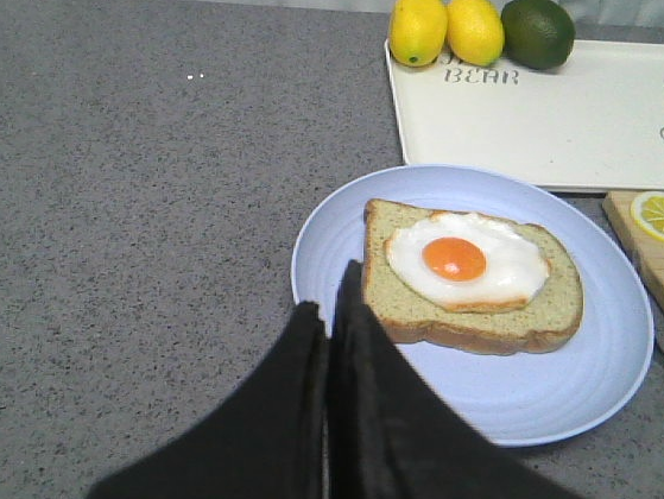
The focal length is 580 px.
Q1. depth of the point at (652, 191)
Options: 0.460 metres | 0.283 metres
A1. 0.460 metres

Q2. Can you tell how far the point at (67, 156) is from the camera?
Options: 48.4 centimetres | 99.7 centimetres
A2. 48.4 centimetres

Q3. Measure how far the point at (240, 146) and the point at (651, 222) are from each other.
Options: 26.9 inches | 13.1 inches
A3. 13.1 inches

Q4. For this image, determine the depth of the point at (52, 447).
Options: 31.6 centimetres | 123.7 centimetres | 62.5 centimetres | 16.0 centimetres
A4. 31.6 centimetres

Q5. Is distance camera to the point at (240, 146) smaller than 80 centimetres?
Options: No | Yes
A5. Yes

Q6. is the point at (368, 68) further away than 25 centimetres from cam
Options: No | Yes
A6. Yes

